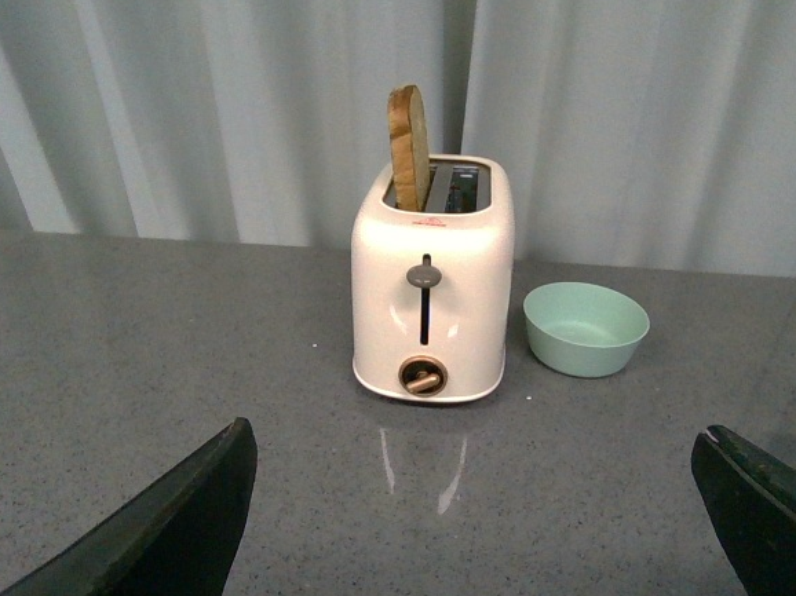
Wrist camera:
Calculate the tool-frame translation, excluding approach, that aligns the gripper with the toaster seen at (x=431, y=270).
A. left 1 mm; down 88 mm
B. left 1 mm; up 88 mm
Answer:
A. left 1 mm; down 88 mm
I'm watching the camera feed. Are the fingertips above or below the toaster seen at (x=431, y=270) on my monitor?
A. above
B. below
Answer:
B. below
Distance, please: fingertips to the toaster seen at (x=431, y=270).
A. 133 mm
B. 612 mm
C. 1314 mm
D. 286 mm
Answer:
D. 286 mm
